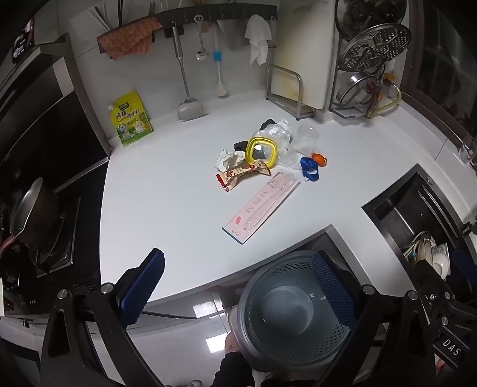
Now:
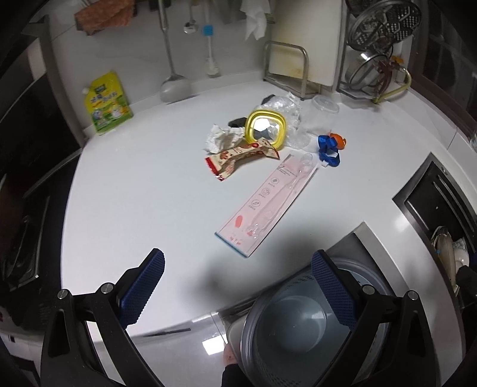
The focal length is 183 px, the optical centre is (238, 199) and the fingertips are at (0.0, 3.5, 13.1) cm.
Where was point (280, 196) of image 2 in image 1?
[267, 203]
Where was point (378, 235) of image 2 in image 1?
[343, 236]
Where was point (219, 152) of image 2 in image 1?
[226, 171]
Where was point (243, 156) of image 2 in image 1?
[244, 174]
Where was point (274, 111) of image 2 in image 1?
[268, 138]
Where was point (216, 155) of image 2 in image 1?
[224, 173]
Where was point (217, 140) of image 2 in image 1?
[225, 162]
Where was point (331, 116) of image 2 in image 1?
[311, 143]
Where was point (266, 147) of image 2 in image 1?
[261, 168]
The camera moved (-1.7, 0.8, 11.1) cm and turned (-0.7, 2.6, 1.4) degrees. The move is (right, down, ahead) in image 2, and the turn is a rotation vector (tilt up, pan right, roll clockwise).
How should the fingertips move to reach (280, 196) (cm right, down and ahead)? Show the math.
Match in image 1: (267, 203)
Lens distortion: too large to triangulate
Estimated depth ≈ 25.7 cm
Right of the camera = (x - centre x) × depth / focal length = (280 - 238) × 25.7 / 183 = 5.9 cm
Down from the camera = (y - centre y) × depth / focal length = (196 - 199) × 25.7 / 183 = -0.4 cm
Offset = (right, down, depth) - fingertips = (5.9, -0.4, 25.7) - (0.0, 3.5, 13.1) = (5.9, -3.9, 12.6) cm
Between the fingers? no
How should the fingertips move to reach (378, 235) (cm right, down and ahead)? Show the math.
Match in image 1: (343, 236)
Lens distortion: too large to triangulate
Estimated depth ≈ 20.8 cm
Right of the camera ≈ 20.6 cm
Down from the camera ≈ 5.4 cm
Offset = (right, down, depth) - fingertips = (20.6, 5.4, 20.8) - (0.0, 3.5, 13.1) = (20.6, 1.9, 7.7) cm
Between the fingers? no
